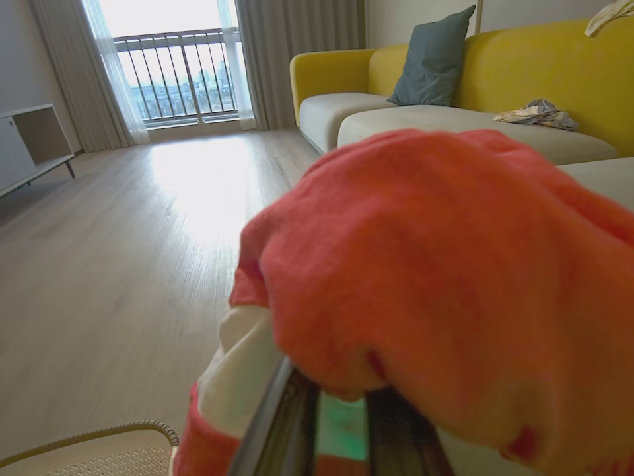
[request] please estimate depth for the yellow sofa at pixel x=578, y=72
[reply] The yellow sofa at pixel x=578, y=72 sits about 0.91 m away.
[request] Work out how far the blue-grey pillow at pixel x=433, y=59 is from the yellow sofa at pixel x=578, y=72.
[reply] They're about 0.70 m apart.
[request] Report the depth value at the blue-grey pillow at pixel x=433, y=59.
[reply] The camera is 1.47 m from the blue-grey pillow at pixel x=433, y=59.
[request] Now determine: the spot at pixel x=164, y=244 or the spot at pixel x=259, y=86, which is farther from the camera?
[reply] It's the spot at pixel x=259, y=86.
